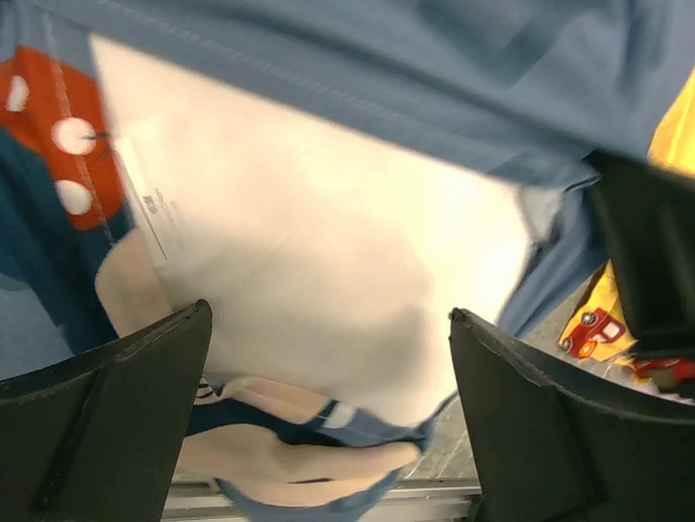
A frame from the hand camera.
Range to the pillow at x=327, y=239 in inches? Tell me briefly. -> Estimated at 5.8 inches.
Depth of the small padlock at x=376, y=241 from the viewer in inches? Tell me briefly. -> I can't tell, because I don't see any small padlock.
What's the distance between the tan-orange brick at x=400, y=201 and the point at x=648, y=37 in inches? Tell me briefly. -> I can't spot any tan-orange brick.
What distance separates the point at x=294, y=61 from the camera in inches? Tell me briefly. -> Looks like 4.9 inches.
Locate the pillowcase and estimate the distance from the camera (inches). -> x=434, y=65, 5.4 inches
